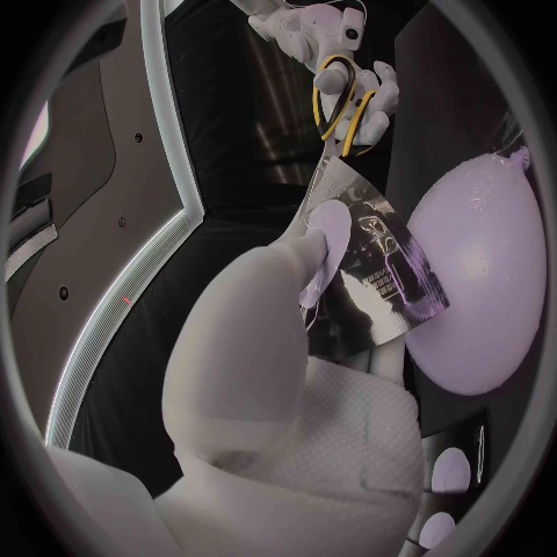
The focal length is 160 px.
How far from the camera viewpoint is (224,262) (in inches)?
41.93

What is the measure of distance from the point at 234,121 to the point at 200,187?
28.49 inches

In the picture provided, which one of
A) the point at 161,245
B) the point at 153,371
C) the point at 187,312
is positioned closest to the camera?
the point at 153,371

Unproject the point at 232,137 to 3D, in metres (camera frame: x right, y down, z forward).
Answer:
(-0.377, -0.898, 1.022)

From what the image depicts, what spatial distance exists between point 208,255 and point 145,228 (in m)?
0.62

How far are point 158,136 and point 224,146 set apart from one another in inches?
24.99

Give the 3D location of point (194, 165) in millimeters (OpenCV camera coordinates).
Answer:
(-862, -914, 1284)

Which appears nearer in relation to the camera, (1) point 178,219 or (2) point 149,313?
(2) point 149,313

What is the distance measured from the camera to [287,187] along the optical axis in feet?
3.82

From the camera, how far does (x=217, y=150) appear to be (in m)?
1.12

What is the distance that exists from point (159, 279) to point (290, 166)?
1309 mm

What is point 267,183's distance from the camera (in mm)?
1200

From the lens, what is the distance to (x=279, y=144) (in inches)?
38.54

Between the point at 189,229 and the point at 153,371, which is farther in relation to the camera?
the point at 189,229

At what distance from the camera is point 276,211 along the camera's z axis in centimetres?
128.3

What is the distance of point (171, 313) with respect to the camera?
2.887ft

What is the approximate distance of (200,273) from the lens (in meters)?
1.07

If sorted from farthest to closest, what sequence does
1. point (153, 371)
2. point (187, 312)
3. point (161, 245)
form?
point (161, 245) → point (187, 312) → point (153, 371)

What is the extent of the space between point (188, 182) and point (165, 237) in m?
0.49

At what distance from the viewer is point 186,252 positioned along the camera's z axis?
1.28 metres

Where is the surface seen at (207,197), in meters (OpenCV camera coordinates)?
(-0.781, -0.695, 1.489)

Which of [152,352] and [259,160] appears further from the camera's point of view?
[259,160]

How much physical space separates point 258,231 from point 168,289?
79.7 centimetres
